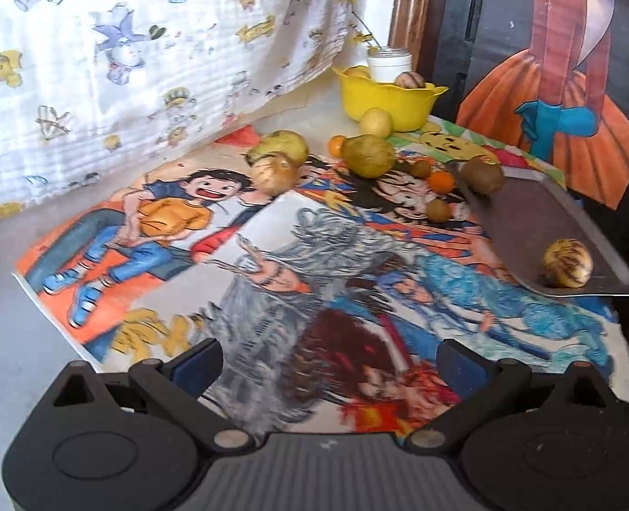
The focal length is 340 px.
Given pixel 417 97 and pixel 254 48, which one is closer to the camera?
pixel 254 48

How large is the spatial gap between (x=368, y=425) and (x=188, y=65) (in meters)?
0.34

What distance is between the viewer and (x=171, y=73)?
264 mm

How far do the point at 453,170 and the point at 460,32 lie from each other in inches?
22.62

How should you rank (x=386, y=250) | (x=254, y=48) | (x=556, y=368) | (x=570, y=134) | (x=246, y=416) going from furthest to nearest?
(x=570, y=134) > (x=254, y=48) > (x=386, y=250) > (x=556, y=368) > (x=246, y=416)

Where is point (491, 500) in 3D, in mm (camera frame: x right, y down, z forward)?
(28, 40, 38)

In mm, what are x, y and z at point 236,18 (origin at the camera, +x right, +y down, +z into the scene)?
(-89, -259, 292)

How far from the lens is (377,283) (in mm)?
251

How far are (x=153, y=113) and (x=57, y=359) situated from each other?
22.6 centimetres

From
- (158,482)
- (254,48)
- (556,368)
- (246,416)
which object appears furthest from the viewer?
(254,48)

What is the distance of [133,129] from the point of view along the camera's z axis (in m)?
0.26

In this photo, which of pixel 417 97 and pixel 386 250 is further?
pixel 417 97

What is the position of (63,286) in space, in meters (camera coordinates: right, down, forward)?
(-0.196, 0.023, 0.206)

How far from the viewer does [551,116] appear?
0.70 meters

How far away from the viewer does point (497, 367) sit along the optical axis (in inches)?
3.44

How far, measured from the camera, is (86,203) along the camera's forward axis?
28.2 centimetres

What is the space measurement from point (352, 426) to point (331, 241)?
0.556 feet

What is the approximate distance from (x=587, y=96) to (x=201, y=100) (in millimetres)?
954

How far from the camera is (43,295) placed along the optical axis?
19.8 centimetres

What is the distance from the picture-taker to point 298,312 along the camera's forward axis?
8.69 inches

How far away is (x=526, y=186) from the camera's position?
1.449 ft

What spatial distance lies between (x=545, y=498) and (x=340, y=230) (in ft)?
0.92

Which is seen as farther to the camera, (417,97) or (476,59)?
(476,59)
